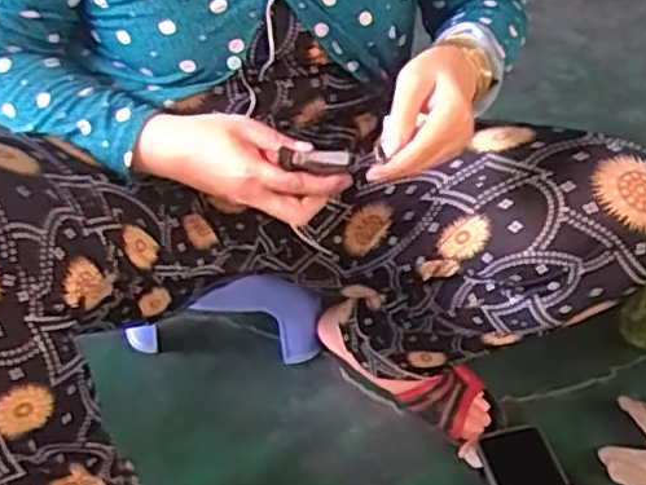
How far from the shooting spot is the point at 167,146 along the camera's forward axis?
0.644 m

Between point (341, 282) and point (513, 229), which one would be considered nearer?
point (513, 229)

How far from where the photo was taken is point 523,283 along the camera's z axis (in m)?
0.676

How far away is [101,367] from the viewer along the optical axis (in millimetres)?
974

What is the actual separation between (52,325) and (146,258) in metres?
0.143

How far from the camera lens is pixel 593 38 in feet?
5.518

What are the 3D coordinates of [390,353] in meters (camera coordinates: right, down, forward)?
(0.075, 0.122, 0.874)

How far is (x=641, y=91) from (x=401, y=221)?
99.9 cm

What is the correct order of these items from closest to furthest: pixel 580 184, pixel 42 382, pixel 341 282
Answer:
pixel 42 382 → pixel 580 184 → pixel 341 282

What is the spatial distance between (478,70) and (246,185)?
221 millimetres

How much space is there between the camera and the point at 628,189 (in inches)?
24.86

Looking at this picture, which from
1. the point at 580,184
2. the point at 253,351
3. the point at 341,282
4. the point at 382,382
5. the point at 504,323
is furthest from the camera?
the point at 253,351

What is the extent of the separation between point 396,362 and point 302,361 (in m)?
0.159

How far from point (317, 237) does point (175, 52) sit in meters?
0.229

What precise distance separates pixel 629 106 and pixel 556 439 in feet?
2.676

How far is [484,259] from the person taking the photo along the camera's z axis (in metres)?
0.677

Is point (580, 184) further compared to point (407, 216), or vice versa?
point (407, 216)

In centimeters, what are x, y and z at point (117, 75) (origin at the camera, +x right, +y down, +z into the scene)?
(-18.6, -15.2, 72.7)

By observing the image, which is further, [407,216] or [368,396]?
[368,396]

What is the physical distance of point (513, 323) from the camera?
709 mm

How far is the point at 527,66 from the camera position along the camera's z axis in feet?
4.958

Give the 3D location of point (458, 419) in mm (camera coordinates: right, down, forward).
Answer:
(157, 204, 910)

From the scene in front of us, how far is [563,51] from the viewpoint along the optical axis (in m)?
1.612
